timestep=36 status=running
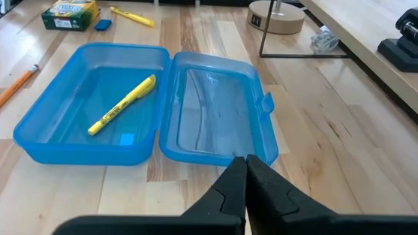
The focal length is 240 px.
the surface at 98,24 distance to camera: 533 millimeters
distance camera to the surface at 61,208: 236 millimeters
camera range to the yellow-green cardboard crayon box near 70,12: 505 millimeters
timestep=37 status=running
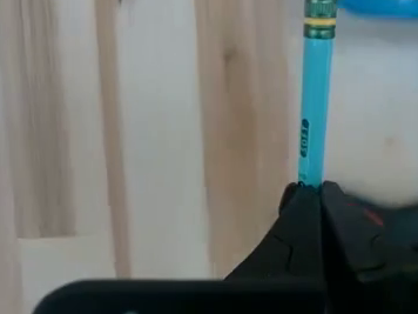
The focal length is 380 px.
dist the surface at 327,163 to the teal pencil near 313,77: 81 millimeters
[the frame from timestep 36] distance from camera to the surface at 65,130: 311 millimeters
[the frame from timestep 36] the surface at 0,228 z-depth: 221 millimeters
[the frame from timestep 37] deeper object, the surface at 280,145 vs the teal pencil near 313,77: the surface at 280,145
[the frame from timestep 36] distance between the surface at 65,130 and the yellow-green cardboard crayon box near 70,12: 313 millimeters
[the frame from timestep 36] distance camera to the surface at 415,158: 309 millimeters
